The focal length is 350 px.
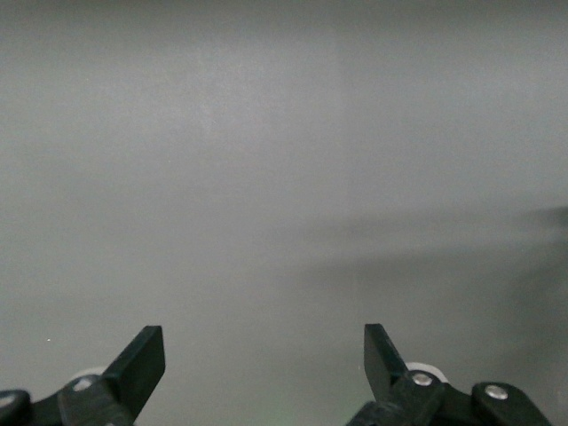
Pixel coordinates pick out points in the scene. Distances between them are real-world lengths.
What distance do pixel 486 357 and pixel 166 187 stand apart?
0.636 metres

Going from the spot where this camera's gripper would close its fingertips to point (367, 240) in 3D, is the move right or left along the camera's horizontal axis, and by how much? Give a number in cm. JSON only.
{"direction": "right", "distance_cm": 14.6}

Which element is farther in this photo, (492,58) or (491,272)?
(491,272)

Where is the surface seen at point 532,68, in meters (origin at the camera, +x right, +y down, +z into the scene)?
(0.370, -0.224, 0.515)

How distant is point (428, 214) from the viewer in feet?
1.850

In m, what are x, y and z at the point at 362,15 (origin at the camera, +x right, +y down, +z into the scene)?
(0.113, -0.299, 0.507)

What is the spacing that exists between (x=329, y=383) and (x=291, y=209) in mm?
336

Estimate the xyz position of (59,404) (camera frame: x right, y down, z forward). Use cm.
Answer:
(-6.5, 5.4, 9.8)

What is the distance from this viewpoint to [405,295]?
593 mm

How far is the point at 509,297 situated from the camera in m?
0.589

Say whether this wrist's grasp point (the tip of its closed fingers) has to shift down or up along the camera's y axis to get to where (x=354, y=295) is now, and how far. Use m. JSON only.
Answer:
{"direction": "down", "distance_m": 0.073}

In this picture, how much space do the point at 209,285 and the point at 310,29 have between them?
0.444 metres

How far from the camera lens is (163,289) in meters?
0.604

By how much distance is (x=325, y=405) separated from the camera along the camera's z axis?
64.2 centimetres

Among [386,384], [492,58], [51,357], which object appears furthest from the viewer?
[51,357]

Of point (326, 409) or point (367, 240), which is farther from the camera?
point (326, 409)

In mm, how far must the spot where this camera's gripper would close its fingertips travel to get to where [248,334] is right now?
480

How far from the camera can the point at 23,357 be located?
2.098ft

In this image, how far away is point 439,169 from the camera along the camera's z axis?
1.801 ft

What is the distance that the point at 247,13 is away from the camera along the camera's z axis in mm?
511

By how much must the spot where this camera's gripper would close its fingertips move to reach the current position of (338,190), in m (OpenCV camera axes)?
(0.095, -0.105, 0.396)

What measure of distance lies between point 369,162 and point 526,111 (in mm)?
252

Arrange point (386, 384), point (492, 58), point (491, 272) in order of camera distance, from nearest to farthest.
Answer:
1. point (386, 384)
2. point (492, 58)
3. point (491, 272)

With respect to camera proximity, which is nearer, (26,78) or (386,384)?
(386,384)

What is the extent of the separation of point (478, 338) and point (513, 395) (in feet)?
1.987

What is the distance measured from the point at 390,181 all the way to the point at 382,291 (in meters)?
0.190

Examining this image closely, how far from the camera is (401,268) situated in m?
0.584
